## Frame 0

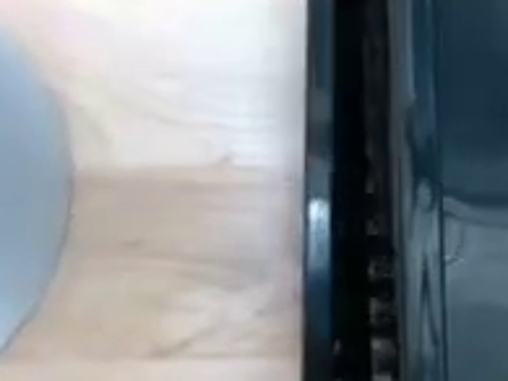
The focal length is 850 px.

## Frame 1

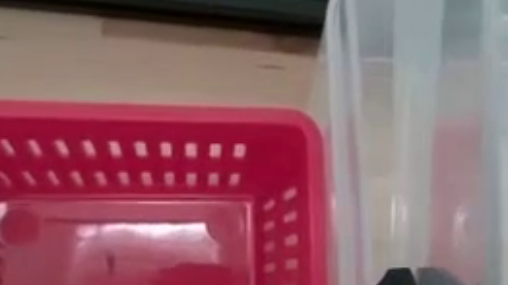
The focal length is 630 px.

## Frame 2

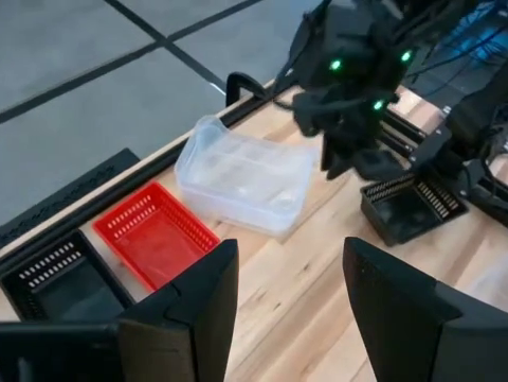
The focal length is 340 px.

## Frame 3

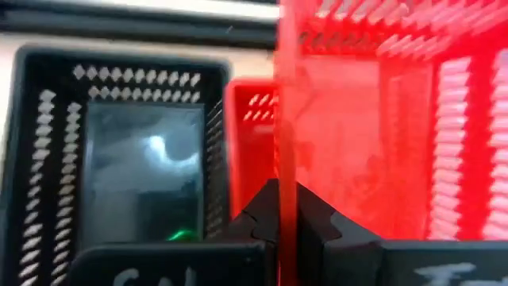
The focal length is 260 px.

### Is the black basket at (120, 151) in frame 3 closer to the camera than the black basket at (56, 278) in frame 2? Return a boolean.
true

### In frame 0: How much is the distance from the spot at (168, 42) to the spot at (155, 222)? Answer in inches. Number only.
1.7

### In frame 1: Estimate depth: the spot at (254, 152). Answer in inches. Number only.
7.5

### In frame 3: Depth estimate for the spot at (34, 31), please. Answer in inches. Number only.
7.5

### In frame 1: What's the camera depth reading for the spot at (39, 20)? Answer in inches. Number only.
9.6

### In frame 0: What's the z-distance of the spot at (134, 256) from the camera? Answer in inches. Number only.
8.0

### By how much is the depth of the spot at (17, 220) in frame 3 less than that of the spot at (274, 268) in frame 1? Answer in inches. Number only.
2.7

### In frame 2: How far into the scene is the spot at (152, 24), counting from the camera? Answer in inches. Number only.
90.0

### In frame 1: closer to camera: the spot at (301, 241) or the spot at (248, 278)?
spot at (301, 241)

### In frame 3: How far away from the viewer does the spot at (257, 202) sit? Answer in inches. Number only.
3.2

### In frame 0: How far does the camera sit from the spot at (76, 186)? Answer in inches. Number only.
8.1

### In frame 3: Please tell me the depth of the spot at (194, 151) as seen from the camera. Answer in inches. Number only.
8.0

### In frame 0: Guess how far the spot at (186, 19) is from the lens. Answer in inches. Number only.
8.4

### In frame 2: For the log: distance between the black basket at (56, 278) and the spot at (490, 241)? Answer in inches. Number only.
28.2

